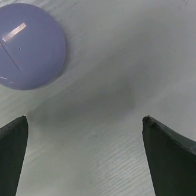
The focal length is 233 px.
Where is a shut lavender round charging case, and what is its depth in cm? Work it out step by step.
Location: (21, 46)
Endpoints: (21, 3), (21, 90)
Size in the image = 90 − 3 = 87 px
Real size ≈ 4.9 cm
Distance from the camera = focal length × real size ÷ size in the image = 233 × 4.9 ÷ 87 = 13.1 cm
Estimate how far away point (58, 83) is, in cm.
15.3
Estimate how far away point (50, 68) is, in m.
0.135
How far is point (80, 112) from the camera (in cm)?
15.9
